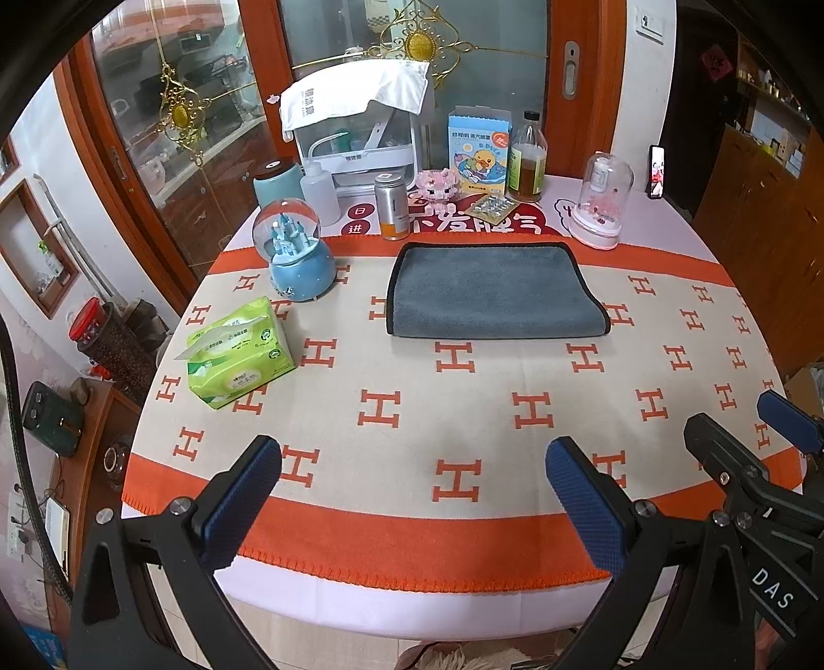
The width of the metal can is 2 inches.
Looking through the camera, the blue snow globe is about 16 inches away.
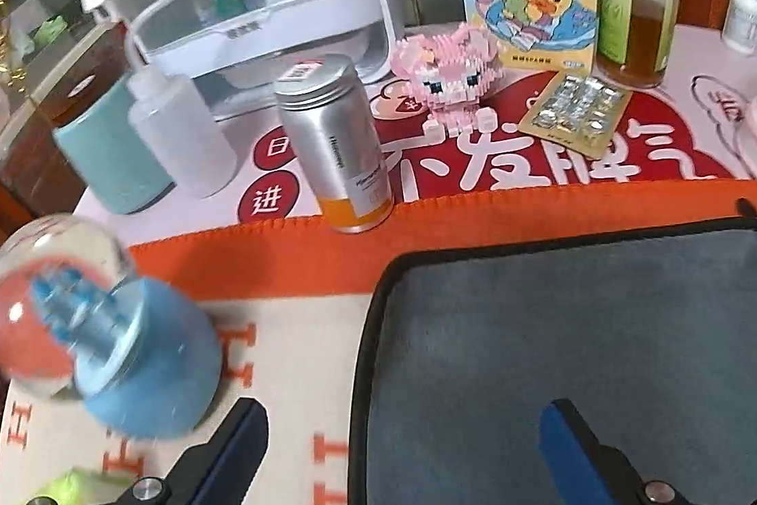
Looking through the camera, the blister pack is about 12 inches away.
